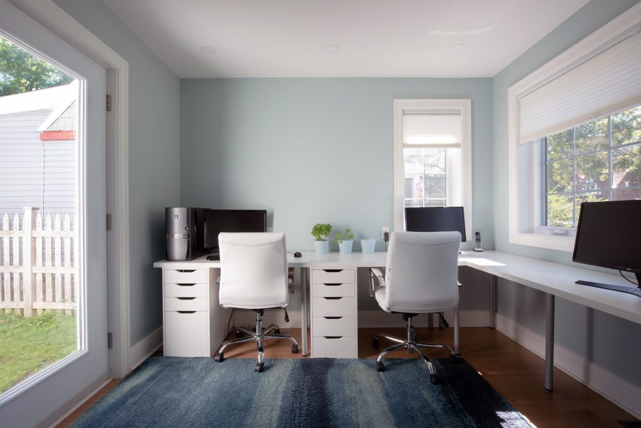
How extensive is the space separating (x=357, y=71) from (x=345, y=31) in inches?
27.0

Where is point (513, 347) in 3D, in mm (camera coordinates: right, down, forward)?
(1734, 1197, 2598)

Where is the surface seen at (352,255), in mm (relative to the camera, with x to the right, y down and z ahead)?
(318, 408, 2857)

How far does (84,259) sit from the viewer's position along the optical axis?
6.27 feet

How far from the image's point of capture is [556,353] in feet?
7.46

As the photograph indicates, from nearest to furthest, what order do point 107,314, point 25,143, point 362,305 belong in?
1. point 25,143
2. point 107,314
3. point 362,305

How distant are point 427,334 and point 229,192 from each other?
2531mm

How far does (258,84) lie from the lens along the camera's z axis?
3135 millimetres

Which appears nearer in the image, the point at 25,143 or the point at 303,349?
the point at 25,143

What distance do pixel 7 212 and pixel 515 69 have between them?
3948 millimetres

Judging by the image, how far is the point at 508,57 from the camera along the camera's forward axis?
2.74 metres

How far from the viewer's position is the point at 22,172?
155cm

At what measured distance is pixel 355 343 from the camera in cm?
238

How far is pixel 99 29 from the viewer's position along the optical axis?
1984mm

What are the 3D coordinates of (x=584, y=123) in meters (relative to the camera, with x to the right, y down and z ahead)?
(1.88, -0.65, 2.07)

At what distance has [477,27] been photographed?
2.28 metres

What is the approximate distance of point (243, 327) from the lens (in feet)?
9.23

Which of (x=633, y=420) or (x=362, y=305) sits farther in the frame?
(x=362, y=305)

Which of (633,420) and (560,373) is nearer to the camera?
(633,420)

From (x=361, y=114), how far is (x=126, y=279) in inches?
104

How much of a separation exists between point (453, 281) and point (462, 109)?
2.01 metres

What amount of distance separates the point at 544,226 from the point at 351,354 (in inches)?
81.6

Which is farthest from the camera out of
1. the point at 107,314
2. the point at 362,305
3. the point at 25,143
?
the point at 362,305
